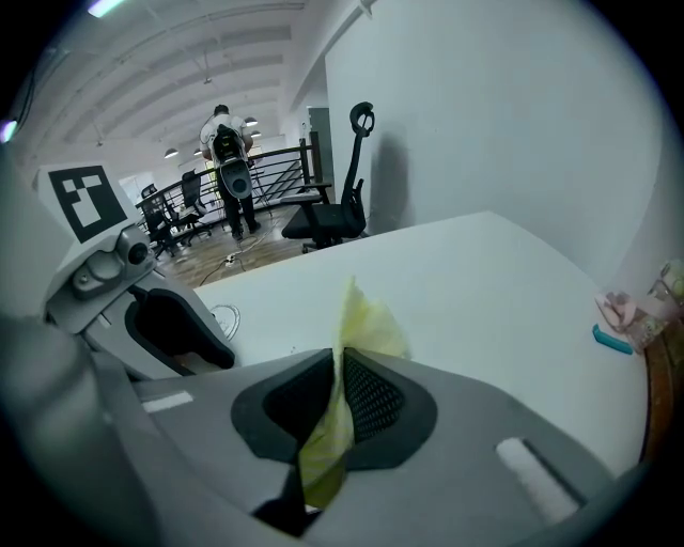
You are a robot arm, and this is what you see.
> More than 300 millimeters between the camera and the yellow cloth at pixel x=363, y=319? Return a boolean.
false
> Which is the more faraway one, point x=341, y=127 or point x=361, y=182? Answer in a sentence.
In terms of distance to the camera, between point x=341, y=127 and point x=361, y=182 the larger belongs to point x=341, y=127.
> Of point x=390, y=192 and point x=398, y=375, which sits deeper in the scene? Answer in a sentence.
Between point x=390, y=192 and point x=398, y=375, the object deeper in the scene is point x=390, y=192.
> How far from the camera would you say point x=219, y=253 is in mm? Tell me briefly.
From the lens, point x=219, y=253 is about 1813 millimeters away.
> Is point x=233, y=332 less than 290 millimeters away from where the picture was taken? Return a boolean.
true
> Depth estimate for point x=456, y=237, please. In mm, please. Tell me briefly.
Point x=456, y=237 appears at a camera distance of 263 millimeters.
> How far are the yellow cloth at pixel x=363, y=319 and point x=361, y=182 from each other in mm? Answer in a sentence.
The Euclidean distance from the yellow cloth at pixel x=363, y=319 to point x=361, y=182 measures 1121 millimeters.
